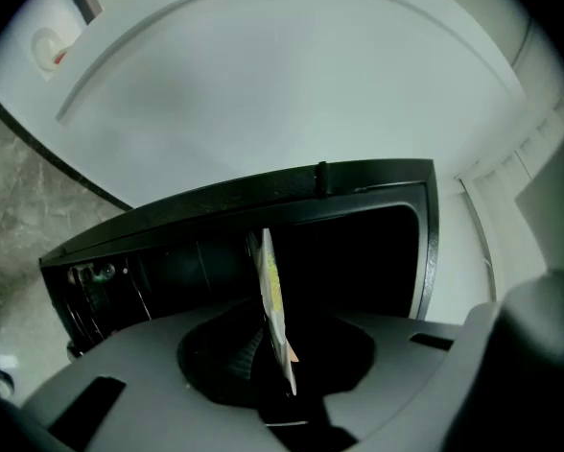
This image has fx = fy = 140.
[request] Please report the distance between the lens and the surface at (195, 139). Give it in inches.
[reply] 15.6 inches
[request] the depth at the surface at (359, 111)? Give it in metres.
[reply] 0.391 metres
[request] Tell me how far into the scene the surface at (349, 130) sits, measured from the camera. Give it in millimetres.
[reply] 462 millimetres
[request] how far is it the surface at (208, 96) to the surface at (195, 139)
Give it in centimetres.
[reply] 14.7 centimetres
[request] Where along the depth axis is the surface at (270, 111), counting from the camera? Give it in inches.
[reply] 15.0 inches
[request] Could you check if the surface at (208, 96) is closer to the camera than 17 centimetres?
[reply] no
